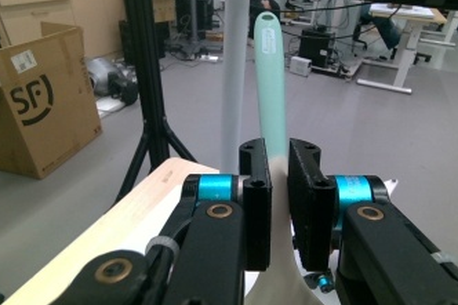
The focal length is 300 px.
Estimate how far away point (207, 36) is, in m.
3.75
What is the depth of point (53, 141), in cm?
157.5
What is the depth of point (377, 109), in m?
2.40
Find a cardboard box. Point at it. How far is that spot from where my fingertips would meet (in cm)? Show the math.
Where the fingertips would meet: at (275, 167), depth ~ 11.2 cm
Cardboard box: at (33, 113), depth ~ 143.4 cm
Forward = object depth - fingertip depth = 143.4 - 11.2 = 132.2 cm
Right of the fingertips ~ -104.2 cm
Down from the fingertips ~ -18.0 cm
Distance = sqrt(forward**2 + right**2 + down**2) = sqrt(132.2**2 + (-104.2)**2 + (-18.0)**2) = 169.3 cm
